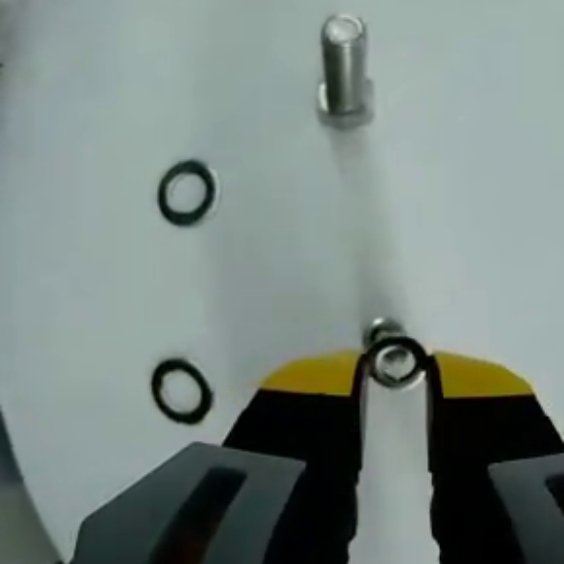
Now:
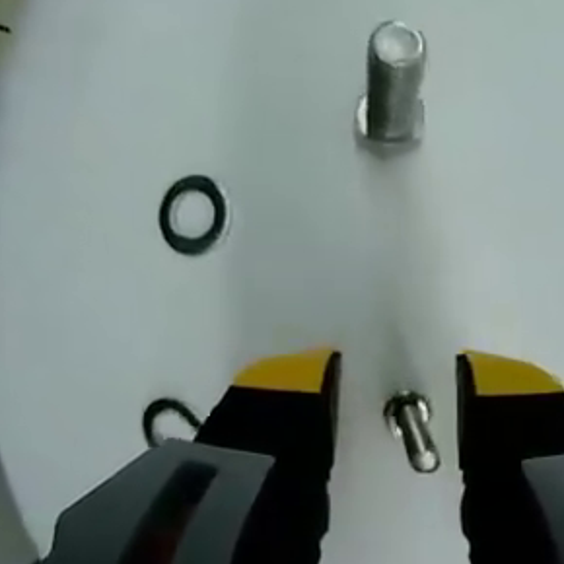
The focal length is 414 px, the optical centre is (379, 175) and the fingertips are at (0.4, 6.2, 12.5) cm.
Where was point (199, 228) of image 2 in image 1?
[193, 203]
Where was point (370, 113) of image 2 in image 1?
[329, 93]
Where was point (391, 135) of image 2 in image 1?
[348, 109]
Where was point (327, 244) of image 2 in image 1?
[302, 206]
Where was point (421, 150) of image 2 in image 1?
[375, 121]
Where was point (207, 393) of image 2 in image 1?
[210, 353]
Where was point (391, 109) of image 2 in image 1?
[346, 88]
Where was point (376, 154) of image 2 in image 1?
[337, 127]
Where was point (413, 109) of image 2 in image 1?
[364, 86]
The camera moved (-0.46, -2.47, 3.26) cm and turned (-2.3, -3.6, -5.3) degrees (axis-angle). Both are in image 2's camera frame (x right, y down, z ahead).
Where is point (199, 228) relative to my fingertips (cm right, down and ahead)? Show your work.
Same point in image 1: (193, 203)
Lens distortion: large, but it mostly cancels out here
Corrected for the turn = (193, 203) rotated by (2.3, 3.6, 5.3) degrees = (223, 170)
Disparity in y = 170 - 228 = -58 px
Pixels from centre = 170 - 175 = -5 px
Depth = (focal length · move down - pixels from centre · move ahead) / disparity = (414 · (-2.47) - (-5) · 3.26) / (-58) = (-1022.58 - (-16.3)) / (-58) = -1006.28 / (-58) = 17.3 cm
Right of the camera ≈ -8.1 cm
Down from the camera ≈ 2.3 cm
Offset = (right, down, depth) - fingertips = (-8.1, 2.3, 17.3) - (0.4, 6.2, 12.5) = (-8.5, -3.9, 4.8) cm
Would closing now pinch that exact spot? no
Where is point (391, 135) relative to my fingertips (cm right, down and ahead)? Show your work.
Same point in image 1: (348, 109)
Lens distortion: small
Corrected for the turn = (348, 109) rotated by (2.3, 3.6, 5.3) degrees = (381, 91)
Disparity in y = 91 - 135 = -44 px
Pixels from centre = 91 - 175 = -84 px
Depth = (focal length · move down - pixels from centre · move ahead) / disparity = (414 · (-2.47) - (-84) · 3.26) / (-44) = (-1022.58 - (-273.84)) / (-44) = -748.74 / (-44) = 17.0 cm
Right of the camera = (x - centre x) · depth / focal length = (391 - 379) · 17.0 / 414 = 0.5 cm
Down from the camera = (y - centre y) · depth / focal length = (135 - 175) · 17.0 / 414 = -1.6 cm
Offset = (right, down, depth) - fingertips = (0.5, -1.6, 17.0) - (0.4, 6.2, 12.5) = (0.1, -7.8, 4.5) cm
Would closing now pinch that exact spot? no
